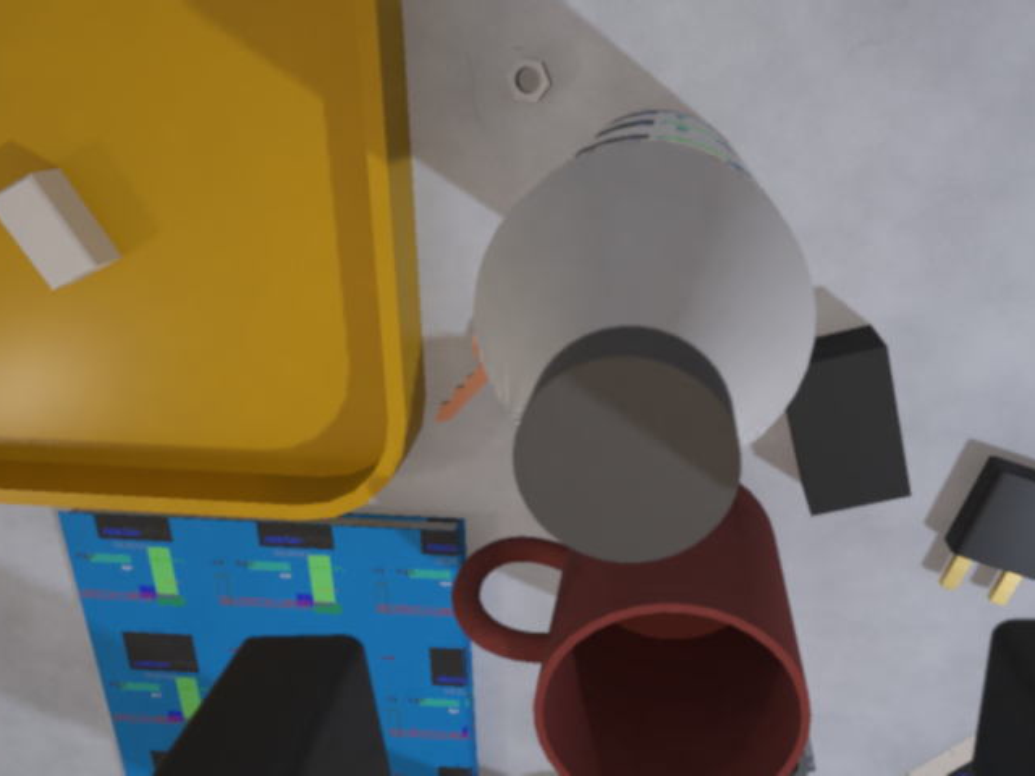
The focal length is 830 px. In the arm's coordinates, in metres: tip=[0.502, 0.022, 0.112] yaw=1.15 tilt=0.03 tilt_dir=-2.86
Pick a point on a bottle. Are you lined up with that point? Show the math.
Bottle: at (642, 395)
Spot straight below the gripper: (675, 470)
Offset right in the image: about -0.003 m
Offset up in the image: about 0.025 m
Image right, in the arm's axes = (cos(yaw), sin(yaw)) = (cos(1.15), sin(1.15)) = (0.408, 0.913)
Image up, in the arm's axes = (-sin(yaw), cos(yaw)) = (-0.913, 0.408)
Move = offset right * image right + offset up * image up = -0.003 * (0.408, 0.913) + 0.025 * (-0.913, 0.408) = (-0.024, 0.007) m
New position = tip + move = (0.502, 0.022) + (-0.024, 0.007) = (0.478, 0.029) m
Distance to move = sqrt((-0.024)^2 + 0.007^2) = 0.025 m
Lined up (within 0.02 m)? 0.025 >= 0.02, so no
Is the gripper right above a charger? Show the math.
Charger: at (1011, 524)
Spot straight below the gripper: (675, 470)
Offset right in the image: about 0.128 m
Offset up in the image: about -0.109 m
Image right, in the arm's axes = (cos(yaw), sin(yaw)) = (cos(1.15), sin(1.15)) = (0.408, 0.913)
Image up, in the arm's axes = (-sin(yaw), cos(yaw)) = (-0.913, 0.408)
Move = offset right * image right + offset up * image up = 0.128 * (0.408, 0.913) + (-0.109) * (-0.913, 0.408) = (0.152, 0.072) m
New position = tip + move = (0.502, 0.022) + (0.152, 0.072) = (0.654, 0.094) m
Distance to move = sqrt(0.152^2 + 0.072^2) = 0.168 m
Lined up (within 0.02 m)? 0.168 >= 0.02, so no
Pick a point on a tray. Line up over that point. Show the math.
Tray: at (209, 248)
Spot straight below the gripper: (675, 470)
Offset right in the image: about -0.172 m
Offset up in the image: about 0.006 m
Image right, in the arm's axes = (cos(yaw), sin(yaw)) = (cos(1.15), sin(1.15)) = (0.408, 0.913)
Image up, in the arm's axes = (-sin(yaw), cos(yaw)) = (-0.913, 0.408)
Move = offset right * image right + offset up * image up = -0.172 * (0.408, 0.913) + 0.006 * (-0.913, 0.408) = (-0.076, -0.155) m
New position = tip + move = (0.502, 0.022) + (-0.076, -0.155) = (0.426, -0.133) m
Distance to move = sqrt((-0.076)^2 + (-0.155)^2) = 0.173 m
Already lined up (within 0.02 m)? 0.173 >= 0.02, so no
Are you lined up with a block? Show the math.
Block: at (848, 424)
Spot straight below the gripper: (675, 470)
Offset right in the image: about 0.061 m
Offset up in the image: about -0.059 m (measured parallel to the ground, though from here the point appears above the landing spot)
Image right, in the arm's axes = (cos(yaw), sin(yaw)) = (cos(1.15), sin(1.15)) = (0.408, 0.913)
Image up, in the arm's axes = (-sin(yaw), cos(yaw)) = (-0.913, 0.408)
Move = offset right * image right + offset up * image up = 0.061 * (0.408, 0.913) + (-0.059) * (-0.913, 0.408) = (0.079, 0.032) m
New position = tip + move = (0.502, 0.022) + (0.079, 0.032) = (0.581, 0.054) m
Distance to move = sqrt(0.079^2 + 0.032^2) = 0.085 m
Lined up (within 0.02 m)? 0.085 >= 0.02, so no
